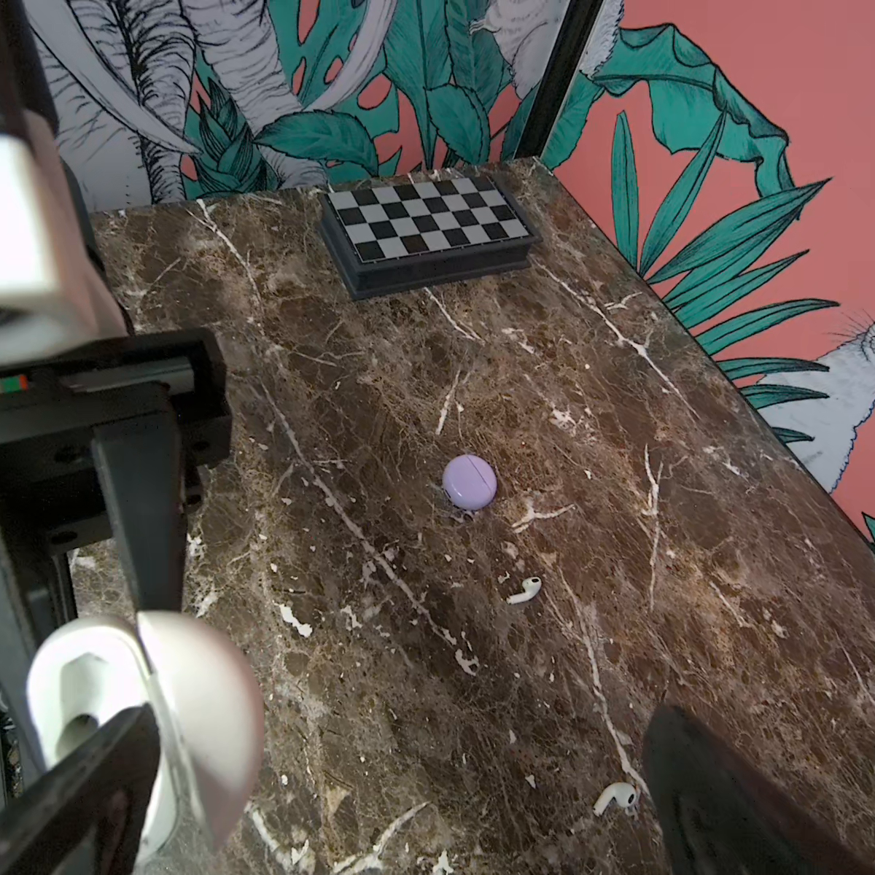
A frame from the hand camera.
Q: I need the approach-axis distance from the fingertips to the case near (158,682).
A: 7 millimetres.
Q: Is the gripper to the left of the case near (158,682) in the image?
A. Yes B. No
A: B
